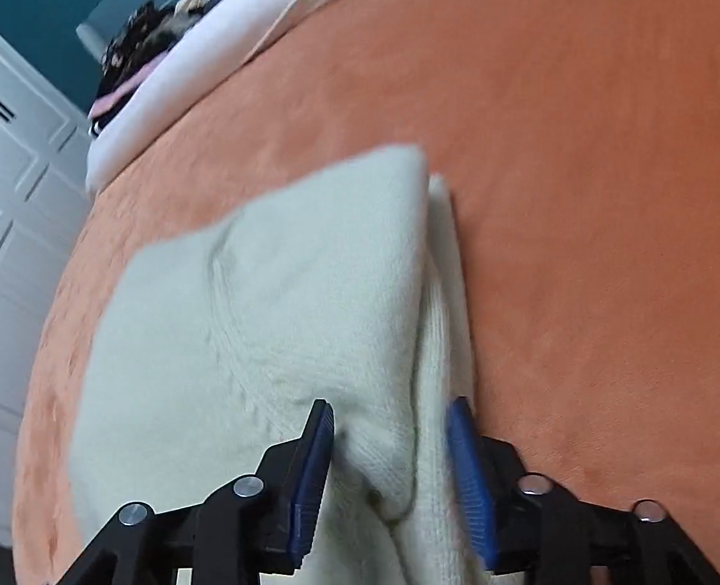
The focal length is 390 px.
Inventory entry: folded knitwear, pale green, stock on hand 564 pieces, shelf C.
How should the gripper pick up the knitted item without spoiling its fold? Grip gently through all the folded layers
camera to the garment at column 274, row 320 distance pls About 166 mm
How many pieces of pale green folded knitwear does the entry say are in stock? The entry lists 564 pieces in stock.
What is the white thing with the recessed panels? It looks like a panelled door, perhaps on a room or a wardrobe.
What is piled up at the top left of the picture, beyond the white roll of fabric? A pile of clothes or fabric
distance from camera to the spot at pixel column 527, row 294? About 180 mm
